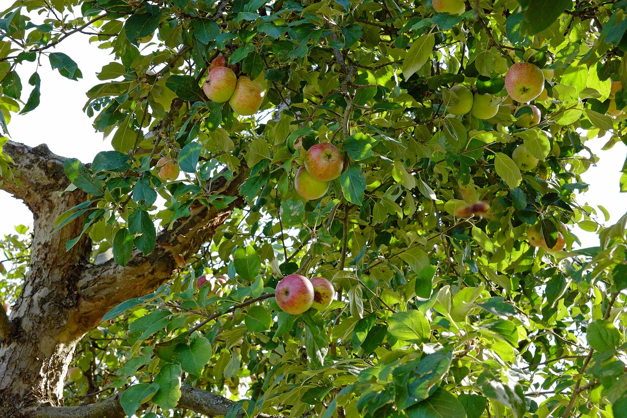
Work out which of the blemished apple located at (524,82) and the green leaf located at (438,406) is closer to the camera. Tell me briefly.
Looks like the green leaf.

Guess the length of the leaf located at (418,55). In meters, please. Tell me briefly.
That's around 0.09 metres.

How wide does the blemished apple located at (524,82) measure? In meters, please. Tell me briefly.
Looks like 0.07 metres.

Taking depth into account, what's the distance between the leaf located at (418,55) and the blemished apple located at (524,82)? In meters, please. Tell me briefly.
Somewhere around 0.23 metres.

